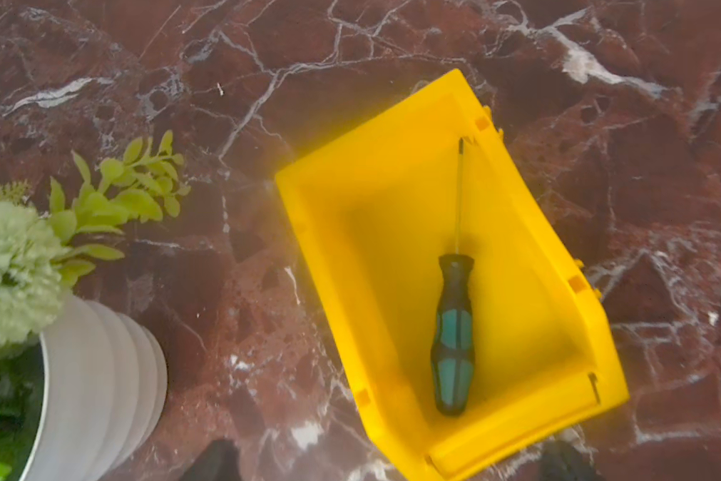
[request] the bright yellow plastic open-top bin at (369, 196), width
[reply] About 118 millimetres
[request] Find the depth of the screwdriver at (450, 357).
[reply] About 275 millimetres
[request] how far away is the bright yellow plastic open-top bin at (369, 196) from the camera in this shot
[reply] About 339 millimetres
